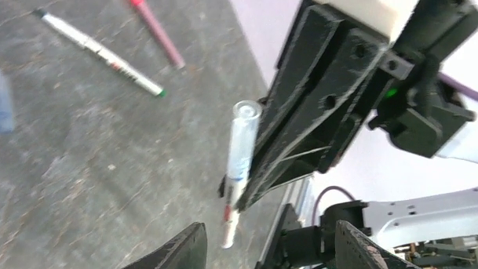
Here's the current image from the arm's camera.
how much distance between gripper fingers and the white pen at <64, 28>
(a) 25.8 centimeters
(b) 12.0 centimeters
(a) 25.8 centimeters
